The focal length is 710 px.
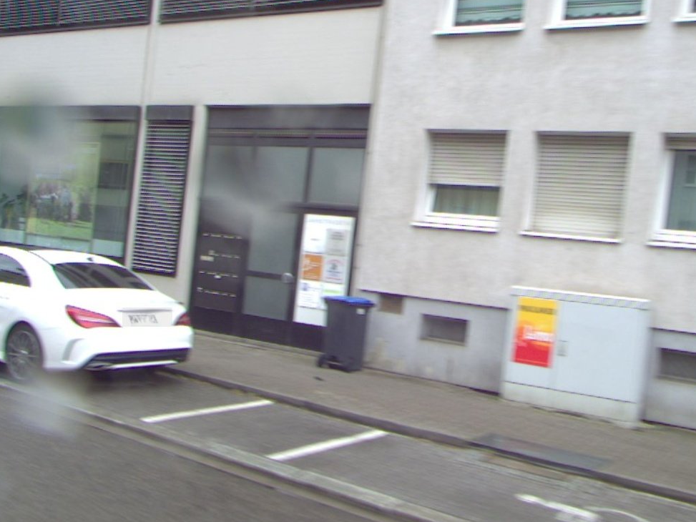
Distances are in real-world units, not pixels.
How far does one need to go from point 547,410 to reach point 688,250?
2624mm

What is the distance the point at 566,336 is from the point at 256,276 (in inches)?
225

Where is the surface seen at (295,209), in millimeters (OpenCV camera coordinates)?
(-867, -834, 12127)

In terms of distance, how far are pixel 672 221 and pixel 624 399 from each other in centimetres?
249

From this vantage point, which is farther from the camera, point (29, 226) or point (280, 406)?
point (29, 226)

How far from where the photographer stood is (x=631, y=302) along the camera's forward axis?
838 cm

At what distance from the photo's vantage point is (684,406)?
8499 millimetres

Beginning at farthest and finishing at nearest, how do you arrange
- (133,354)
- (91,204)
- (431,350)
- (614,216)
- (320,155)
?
1. (91,204)
2. (320,155)
3. (431,350)
4. (614,216)
5. (133,354)

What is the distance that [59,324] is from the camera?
752cm

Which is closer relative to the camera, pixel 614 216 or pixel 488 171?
pixel 614 216

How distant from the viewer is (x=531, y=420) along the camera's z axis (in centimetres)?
801

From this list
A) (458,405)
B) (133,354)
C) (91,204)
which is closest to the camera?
(133,354)

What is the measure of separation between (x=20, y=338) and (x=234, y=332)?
498 centimetres

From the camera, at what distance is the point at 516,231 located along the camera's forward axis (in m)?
9.78

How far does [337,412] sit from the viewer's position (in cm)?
761

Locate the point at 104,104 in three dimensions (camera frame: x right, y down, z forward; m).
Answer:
(-4.80, -2.97, 14.59)

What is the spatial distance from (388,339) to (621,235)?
370 cm

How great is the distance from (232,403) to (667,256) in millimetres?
5639

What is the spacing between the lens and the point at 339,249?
37.9 ft

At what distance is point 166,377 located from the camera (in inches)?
354

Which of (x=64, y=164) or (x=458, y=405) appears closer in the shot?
(x=458, y=405)

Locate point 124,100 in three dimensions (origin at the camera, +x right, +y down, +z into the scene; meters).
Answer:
(-4.29, -2.98, 14.25)

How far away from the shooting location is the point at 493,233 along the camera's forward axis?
9.98 metres
